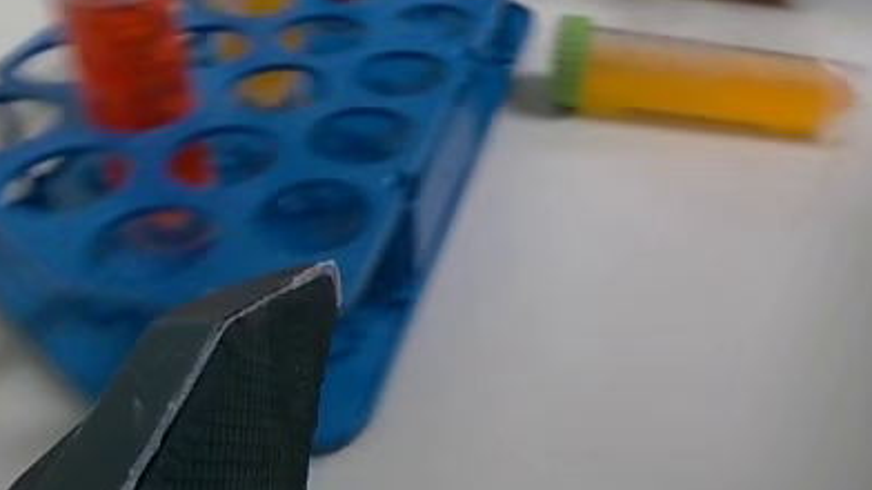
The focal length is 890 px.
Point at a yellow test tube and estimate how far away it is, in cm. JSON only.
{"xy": [610, 70], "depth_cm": 32.4}
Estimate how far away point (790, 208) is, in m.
0.295
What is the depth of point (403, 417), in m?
0.217
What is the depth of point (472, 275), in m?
0.260
